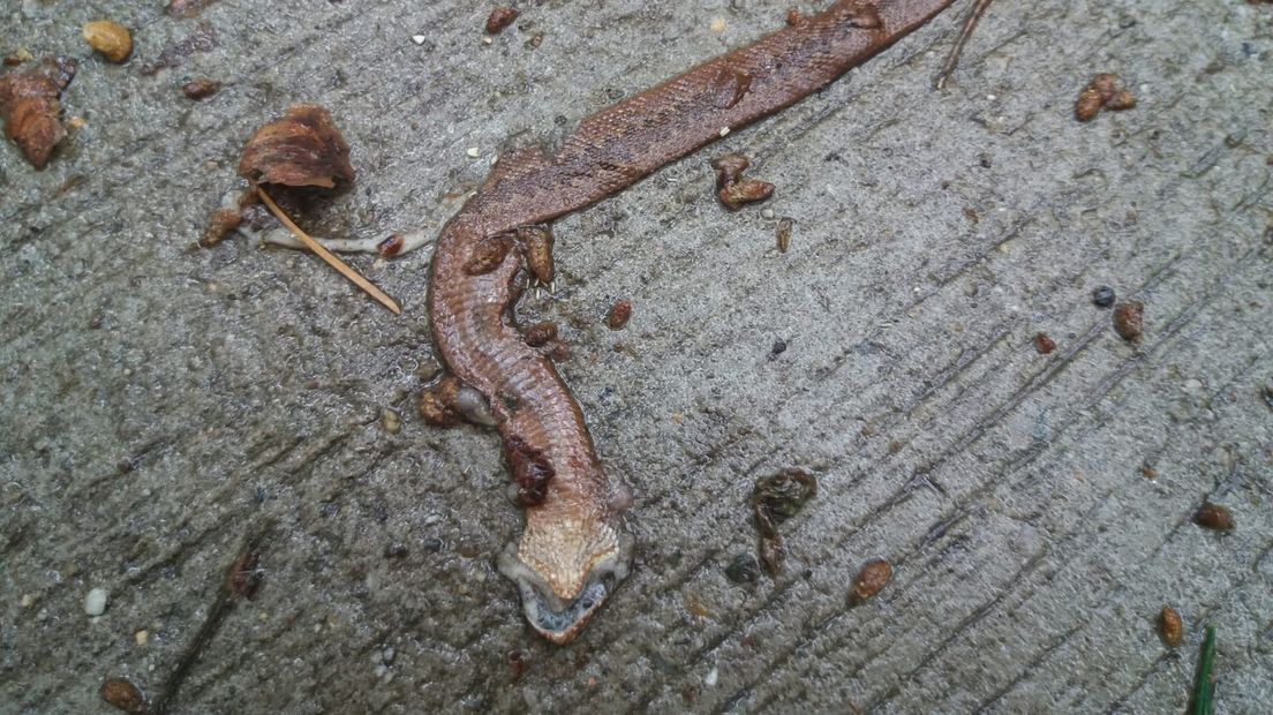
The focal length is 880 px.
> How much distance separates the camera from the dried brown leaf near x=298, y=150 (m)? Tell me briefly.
Looking through the camera, the dried brown leaf near x=298, y=150 is about 0.161 m away.
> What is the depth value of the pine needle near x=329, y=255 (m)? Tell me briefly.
Looking through the camera, the pine needle near x=329, y=255 is about 0.160 m away.
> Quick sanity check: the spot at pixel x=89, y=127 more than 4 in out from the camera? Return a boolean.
True
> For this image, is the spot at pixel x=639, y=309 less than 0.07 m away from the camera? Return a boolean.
False
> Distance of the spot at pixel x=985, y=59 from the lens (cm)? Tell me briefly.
The distance between the lens and the spot at pixel x=985, y=59 is 17.1 cm.
